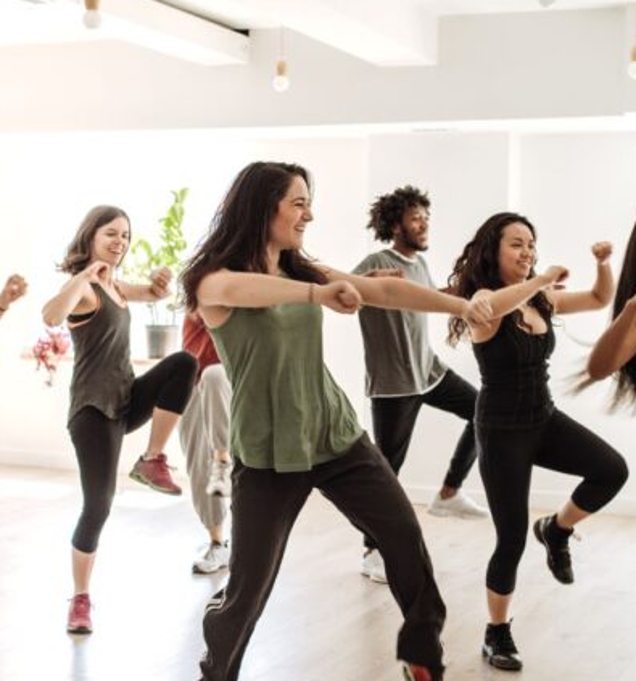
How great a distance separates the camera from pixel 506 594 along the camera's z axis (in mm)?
4112

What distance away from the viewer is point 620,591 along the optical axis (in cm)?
527

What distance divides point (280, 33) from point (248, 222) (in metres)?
4.27

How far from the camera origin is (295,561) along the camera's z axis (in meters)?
5.75

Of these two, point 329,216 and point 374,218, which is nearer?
point 374,218

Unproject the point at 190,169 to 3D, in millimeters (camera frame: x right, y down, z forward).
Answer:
(-804, -1078, 8391)

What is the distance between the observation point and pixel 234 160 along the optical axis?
819 cm

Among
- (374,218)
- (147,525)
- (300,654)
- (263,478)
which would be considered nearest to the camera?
(263,478)

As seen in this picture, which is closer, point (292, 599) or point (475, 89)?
point (292, 599)

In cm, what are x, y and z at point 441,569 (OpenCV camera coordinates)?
(54, 99, 568)

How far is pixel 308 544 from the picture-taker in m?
6.10

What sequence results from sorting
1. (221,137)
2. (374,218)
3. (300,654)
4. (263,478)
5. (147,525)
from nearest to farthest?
(263,478) < (300,654) < (374,218) < (147,525) < (221,137)

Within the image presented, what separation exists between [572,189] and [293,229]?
4202 millimetres

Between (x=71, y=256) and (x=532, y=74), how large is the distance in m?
3.09

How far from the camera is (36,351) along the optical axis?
852cm

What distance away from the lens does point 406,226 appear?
5.28 metres

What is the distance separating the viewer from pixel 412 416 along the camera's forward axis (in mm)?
5340

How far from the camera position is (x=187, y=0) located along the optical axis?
650cm

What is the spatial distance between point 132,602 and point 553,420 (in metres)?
1.87

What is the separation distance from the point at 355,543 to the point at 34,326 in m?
3.48

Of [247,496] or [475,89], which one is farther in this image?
[475,89]

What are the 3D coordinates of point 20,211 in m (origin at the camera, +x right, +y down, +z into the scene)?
(-1.95, -0.84, 8.69)

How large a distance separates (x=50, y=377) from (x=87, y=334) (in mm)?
4308
